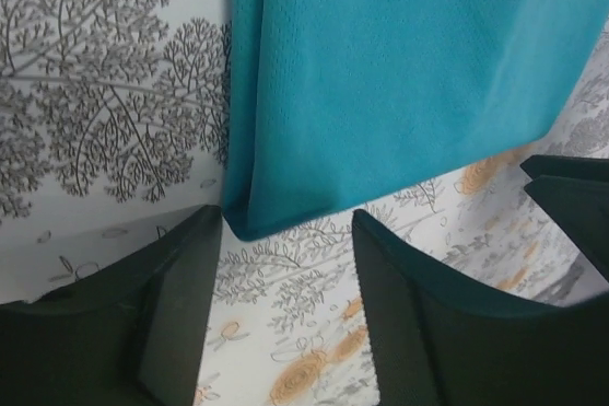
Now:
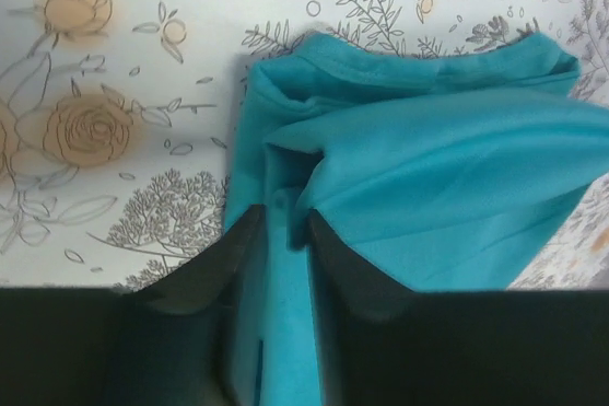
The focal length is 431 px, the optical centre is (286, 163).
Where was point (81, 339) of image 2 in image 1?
on the gripper
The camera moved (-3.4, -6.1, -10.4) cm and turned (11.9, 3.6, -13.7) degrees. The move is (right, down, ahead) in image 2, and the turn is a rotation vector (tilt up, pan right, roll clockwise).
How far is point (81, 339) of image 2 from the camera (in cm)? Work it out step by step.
Match in image 1: it moves with the camera, so can't triangulate
Depth by eye ≈ 3.1 cm
